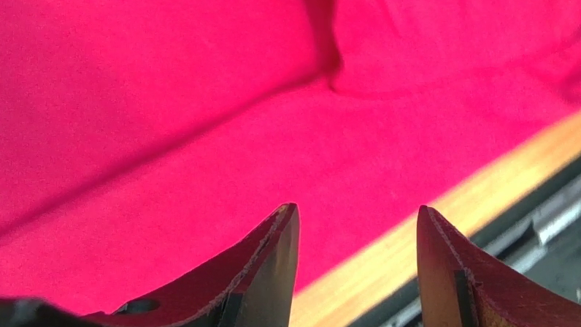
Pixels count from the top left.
The spot at column 52, row 114 and the spot at column 490, row 250: which is further from the camera?
Options: the spot at column 490, row 250 | the spot at column 52, row 114
Answer: the spot at column 490, row 250
The spot at column 333, row 200 and the spot at column 248, row 8: which is further from the camera?
Options: the spot at column 248, row 8 | the spot at column 333, row 200
Answer: the spot at column 333, row 200
The spot at column 317, row 230 and the spot at column 494, row 305: which is further from the camera?
Options: the spot at column 494, row 305 | the spot at column 317, row 230
Answer: the spot at column 317, row 230
How far apart, point to point, are the spot at column 248, row 8 and the spot at column 333, row 200?
Options: 3 inches | 4 inches | 11 inches | 7 inches
Answer: 4 inches
The spot at column 494, row 305 from the spot at column 52, row 114, distance?
Options: 11 inches | 8 inches | 6 inches
Answer: 8 inches
